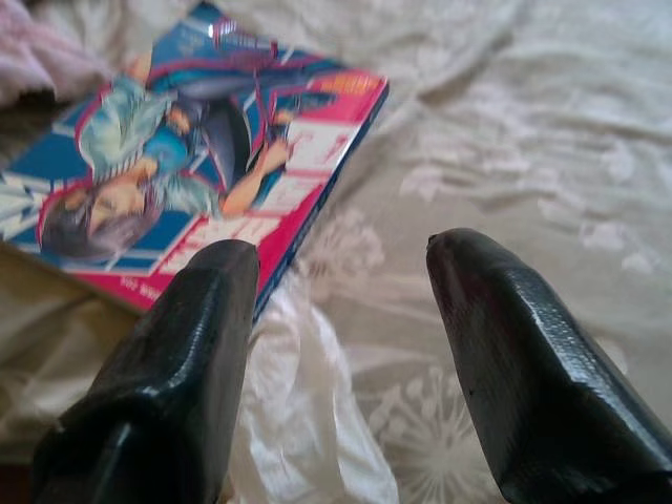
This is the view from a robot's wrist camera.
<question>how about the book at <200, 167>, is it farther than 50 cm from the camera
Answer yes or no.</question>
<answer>No</answer>
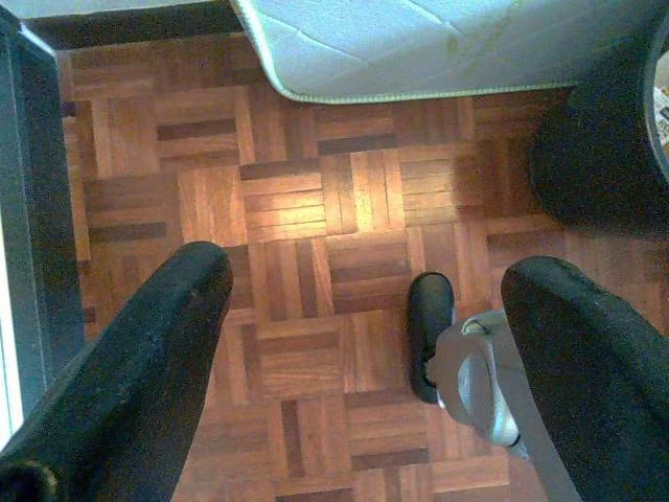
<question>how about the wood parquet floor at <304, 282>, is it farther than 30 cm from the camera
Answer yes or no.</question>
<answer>Yes</answer>
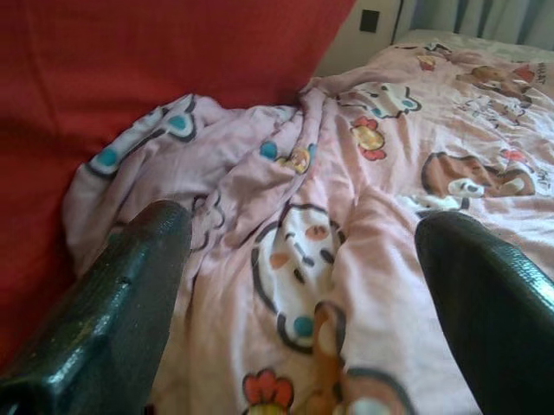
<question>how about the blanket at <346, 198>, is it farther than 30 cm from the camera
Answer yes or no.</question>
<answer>Yes</answer>
